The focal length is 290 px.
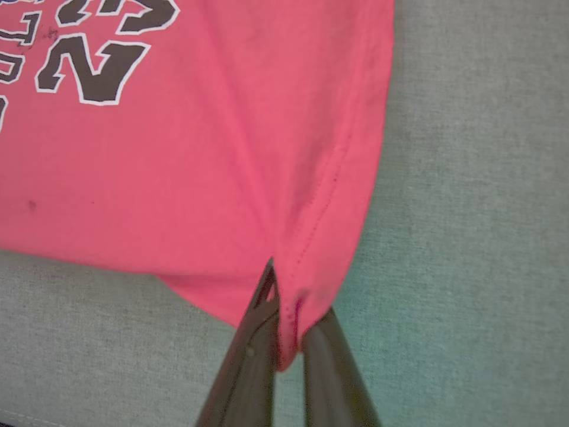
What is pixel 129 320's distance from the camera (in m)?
0.165

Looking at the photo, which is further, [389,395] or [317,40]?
[317,40]

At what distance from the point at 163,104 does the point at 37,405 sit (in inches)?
8.31

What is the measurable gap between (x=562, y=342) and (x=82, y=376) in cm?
26.1

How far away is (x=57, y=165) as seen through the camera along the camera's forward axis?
0.565ft

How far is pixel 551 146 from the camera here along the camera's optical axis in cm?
14.9

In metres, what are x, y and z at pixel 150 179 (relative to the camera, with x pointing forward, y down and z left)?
(0.166, -0.019, 0.075)

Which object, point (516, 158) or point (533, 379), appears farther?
point (516, 158)

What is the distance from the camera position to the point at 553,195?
0.142 meters

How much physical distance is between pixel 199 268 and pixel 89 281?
8.3cm

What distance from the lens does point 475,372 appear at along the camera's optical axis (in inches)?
5.28

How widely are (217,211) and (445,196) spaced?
11.8cm

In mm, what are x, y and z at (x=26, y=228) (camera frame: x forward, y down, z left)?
(167, 8, 151)

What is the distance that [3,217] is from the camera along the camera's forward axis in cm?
16.9

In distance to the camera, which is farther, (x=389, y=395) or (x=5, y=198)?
(x=5, y=198)

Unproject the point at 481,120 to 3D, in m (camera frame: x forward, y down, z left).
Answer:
(0.157, -0.049, -0.105)

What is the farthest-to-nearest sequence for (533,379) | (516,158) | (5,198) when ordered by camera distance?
1. (5,198)
2. (516,158)
3. (533,379)

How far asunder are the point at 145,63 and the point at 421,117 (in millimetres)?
165

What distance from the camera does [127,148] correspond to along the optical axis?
17.1 centimetres

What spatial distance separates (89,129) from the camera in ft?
0.579

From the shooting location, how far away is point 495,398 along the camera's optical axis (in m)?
0.130

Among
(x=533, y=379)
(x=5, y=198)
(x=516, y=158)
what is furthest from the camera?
(x=5, y=198)
